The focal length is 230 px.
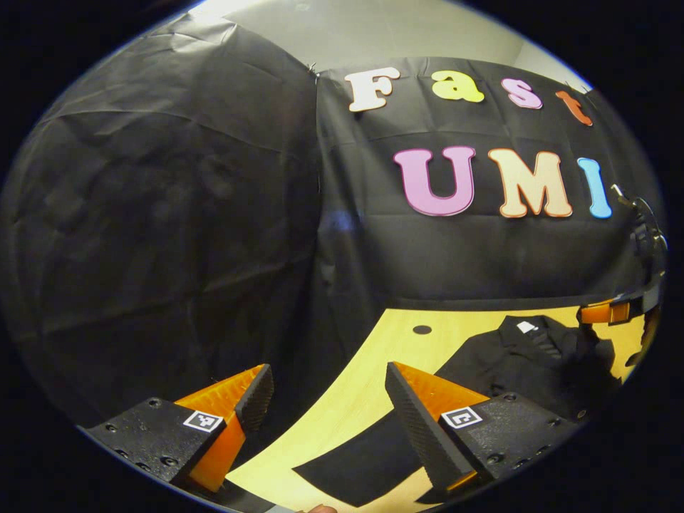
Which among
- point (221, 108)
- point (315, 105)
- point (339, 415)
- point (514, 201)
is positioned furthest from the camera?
point (315, 105)

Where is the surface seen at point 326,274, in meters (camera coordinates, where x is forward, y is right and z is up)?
(0.880, -0.060, -0.081)

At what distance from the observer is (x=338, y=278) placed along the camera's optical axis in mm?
907

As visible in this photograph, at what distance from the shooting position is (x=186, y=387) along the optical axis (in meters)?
0.26

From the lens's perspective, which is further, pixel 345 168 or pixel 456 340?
pixel 345 168

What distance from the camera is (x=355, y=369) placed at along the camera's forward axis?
0.39 m

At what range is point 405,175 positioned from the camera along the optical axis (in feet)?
2.56

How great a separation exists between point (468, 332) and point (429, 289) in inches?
13.76

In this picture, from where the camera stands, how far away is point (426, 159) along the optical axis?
73.7 cm

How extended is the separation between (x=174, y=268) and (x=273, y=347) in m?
0.37

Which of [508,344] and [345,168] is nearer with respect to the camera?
[508,344]

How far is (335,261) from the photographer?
90.1 cm

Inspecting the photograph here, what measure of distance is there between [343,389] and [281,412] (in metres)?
0.37

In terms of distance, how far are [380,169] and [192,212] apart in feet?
2.31

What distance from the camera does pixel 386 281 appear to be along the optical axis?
87.9 centimetres

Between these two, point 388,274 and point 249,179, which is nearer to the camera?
point 249,179

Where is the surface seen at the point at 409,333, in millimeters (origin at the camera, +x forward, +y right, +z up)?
(509, 168, -214)

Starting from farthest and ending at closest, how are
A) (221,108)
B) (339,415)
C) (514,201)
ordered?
(514,201)
(221,108)
(339,415)

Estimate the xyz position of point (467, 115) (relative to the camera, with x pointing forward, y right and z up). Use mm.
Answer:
(624, 512, 637)

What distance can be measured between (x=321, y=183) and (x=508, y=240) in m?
0.78

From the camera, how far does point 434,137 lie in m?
0.70

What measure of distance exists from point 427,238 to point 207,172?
729 mm

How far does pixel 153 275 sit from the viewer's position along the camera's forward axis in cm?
25.1
